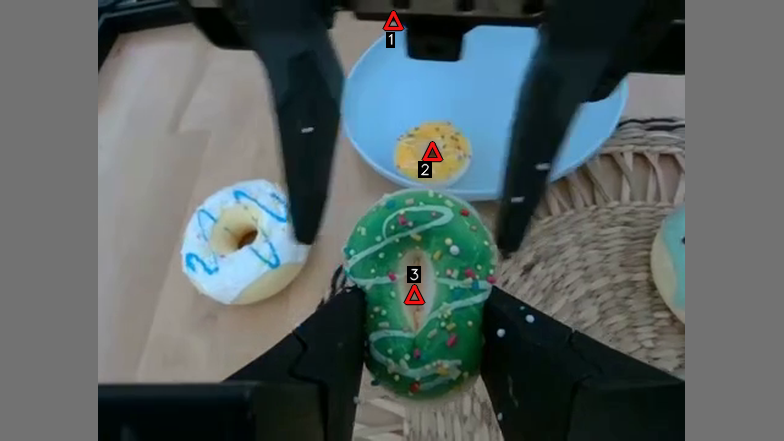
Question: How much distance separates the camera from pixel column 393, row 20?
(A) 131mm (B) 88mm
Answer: A

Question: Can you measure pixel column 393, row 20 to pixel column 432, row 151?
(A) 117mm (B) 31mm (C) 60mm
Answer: A

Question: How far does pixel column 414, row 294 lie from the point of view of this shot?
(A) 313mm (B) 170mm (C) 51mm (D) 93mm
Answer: D

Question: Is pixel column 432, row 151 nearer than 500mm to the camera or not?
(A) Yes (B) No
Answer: A

